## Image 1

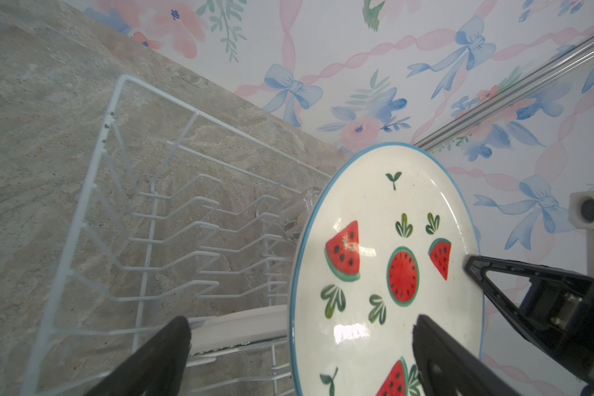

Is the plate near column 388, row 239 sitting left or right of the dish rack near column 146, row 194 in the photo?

Right.

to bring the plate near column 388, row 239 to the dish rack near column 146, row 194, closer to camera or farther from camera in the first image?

Farther.

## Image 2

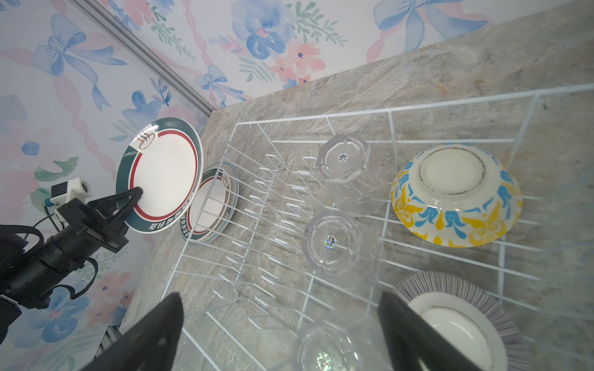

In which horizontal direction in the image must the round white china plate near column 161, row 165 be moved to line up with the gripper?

Right.

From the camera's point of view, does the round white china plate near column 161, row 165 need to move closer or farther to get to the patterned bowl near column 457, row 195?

Closer.

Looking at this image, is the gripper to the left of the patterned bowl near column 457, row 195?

Yep.

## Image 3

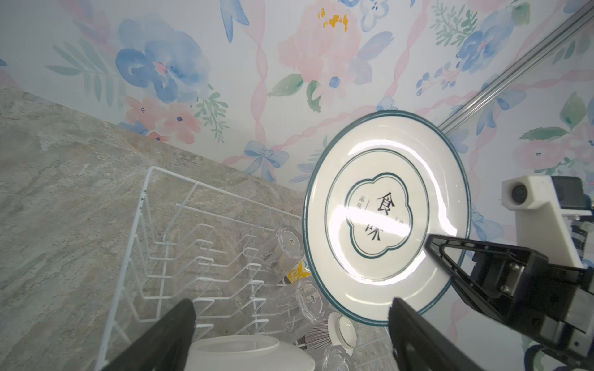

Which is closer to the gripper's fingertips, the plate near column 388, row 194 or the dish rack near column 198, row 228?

The plate.

